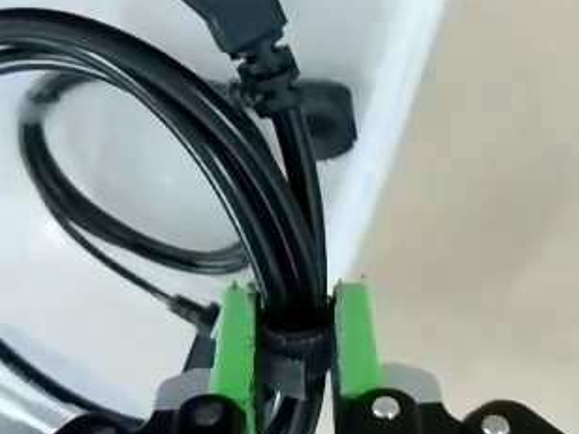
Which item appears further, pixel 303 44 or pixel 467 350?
pixel 467 350

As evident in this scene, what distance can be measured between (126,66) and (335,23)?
0.657ft

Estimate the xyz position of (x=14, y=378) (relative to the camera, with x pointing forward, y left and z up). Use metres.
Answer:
(0.328, 0.142, -0.086)

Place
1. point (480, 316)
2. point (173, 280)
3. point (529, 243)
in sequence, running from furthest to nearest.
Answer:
point (173, 280) → point (480, 316) → point (529, 243)

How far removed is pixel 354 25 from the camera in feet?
1.01

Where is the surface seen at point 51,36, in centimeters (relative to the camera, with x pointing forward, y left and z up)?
(12.9, 4.8, 3.6)

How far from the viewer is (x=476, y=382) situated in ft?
1.25

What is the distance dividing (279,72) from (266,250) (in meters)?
0.04

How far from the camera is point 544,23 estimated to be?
0.972 feet

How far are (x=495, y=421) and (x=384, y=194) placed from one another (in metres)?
0.25

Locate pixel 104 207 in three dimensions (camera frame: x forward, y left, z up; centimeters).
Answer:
(38.3, 10.7, 0.4)

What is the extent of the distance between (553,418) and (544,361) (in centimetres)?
4.3

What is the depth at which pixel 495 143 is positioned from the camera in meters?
0.33

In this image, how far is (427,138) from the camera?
1.094 ft

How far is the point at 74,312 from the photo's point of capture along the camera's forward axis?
0.42 meters

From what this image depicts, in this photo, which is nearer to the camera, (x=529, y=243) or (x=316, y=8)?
(x=316, y=8)

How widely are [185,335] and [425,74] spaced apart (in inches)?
8.59

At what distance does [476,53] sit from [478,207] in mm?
80

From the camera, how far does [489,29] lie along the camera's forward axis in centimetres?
30.4

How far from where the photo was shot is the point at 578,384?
1.202 ft

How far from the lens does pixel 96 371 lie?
0.45 m

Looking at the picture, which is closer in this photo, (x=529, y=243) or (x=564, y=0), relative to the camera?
(x=564, y=0)

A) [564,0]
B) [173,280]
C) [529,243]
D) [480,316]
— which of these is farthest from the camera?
[173,280]
